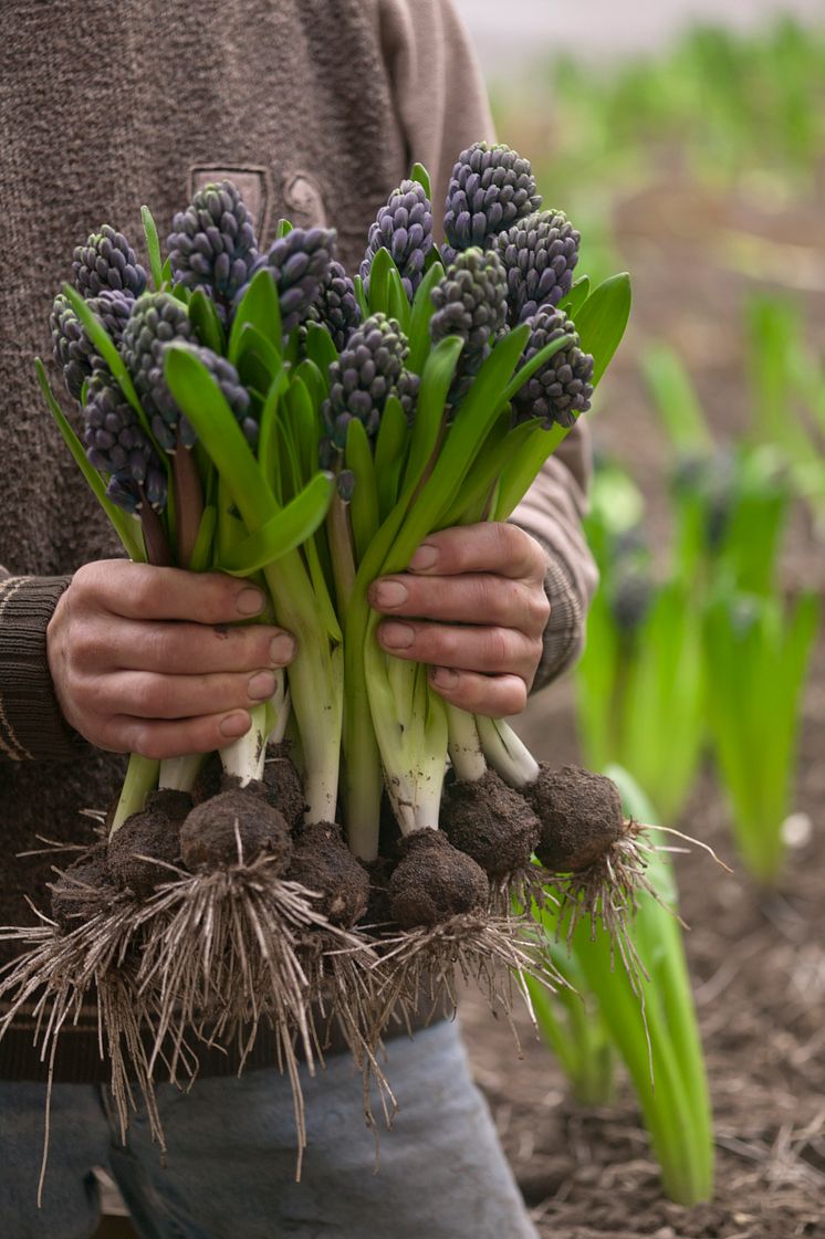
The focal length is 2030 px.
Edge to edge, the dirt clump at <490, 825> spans 42 mm.
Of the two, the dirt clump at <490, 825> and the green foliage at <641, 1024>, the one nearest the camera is the dirt clump.
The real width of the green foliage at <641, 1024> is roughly 73 mm.
